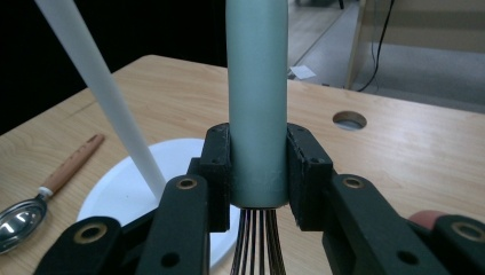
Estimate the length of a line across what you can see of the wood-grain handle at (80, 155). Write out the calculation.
Actual span: about 10.8 cm
Edge pixels: (48, 188), (101, 135)
Span in pixels = sqrt((101 - 48)^2 + (188 - 135)^2) = 75 px
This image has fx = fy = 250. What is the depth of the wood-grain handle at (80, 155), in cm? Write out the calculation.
Distance from the camera = focal length * actual span / span in pixels = 250 * 10.8 / 75 = 36.0 cm
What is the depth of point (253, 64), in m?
0.089
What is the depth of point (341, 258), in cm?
6.9
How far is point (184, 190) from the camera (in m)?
0.068
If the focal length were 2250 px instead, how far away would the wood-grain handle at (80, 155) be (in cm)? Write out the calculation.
Distance from the camera = focal length * actual span / span in pixels = 2250 * 10.8 / 75 = 324.0 cm
